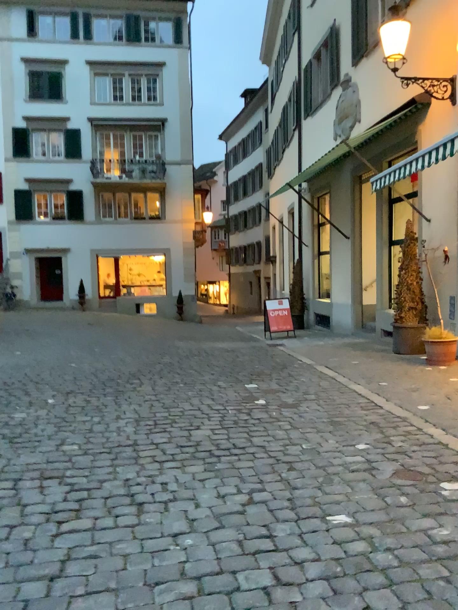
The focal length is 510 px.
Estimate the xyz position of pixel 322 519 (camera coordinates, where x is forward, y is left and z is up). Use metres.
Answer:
(2.67, -0.50, -1.17)

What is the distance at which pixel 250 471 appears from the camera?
3342 mm

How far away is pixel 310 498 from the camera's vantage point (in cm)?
293

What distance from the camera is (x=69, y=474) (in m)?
3.30

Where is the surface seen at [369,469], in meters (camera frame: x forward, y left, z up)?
(3.35, -0.94, -1.14)

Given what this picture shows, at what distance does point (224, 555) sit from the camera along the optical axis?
7.67 ft

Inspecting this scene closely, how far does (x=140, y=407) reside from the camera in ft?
16.0

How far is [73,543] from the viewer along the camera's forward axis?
2443 millimetres

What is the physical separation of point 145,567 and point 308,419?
2532 millimetres

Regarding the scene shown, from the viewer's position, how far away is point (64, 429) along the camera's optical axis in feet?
13.8

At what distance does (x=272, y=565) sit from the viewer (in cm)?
226

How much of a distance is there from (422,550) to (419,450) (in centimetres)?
143

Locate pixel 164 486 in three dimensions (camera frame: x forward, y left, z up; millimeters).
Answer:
(3115, 391, -1158)

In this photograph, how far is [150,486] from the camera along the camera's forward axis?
10.2 feet
